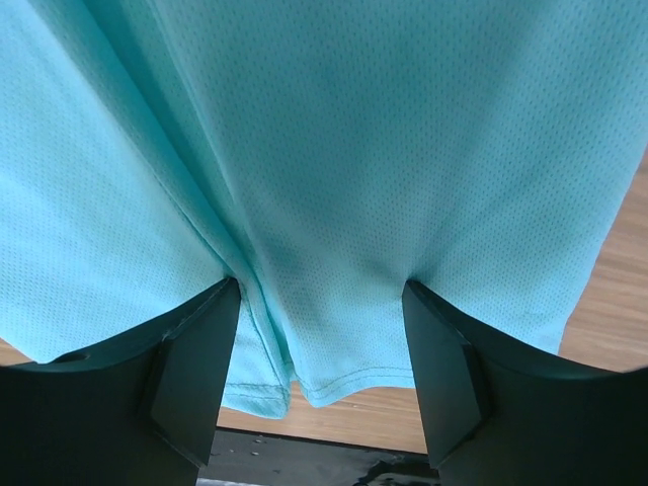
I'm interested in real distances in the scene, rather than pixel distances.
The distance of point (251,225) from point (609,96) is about 10 centimetres.
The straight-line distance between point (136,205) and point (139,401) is 7 centimetres.
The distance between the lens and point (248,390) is 20 centimetres.
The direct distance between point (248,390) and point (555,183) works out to 16 centimetres.
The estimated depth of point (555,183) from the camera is 11 centimetres.
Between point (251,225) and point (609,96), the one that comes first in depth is point (609,96).
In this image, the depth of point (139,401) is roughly 7 centimetres.
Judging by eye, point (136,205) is 12 centimetres from the camera.
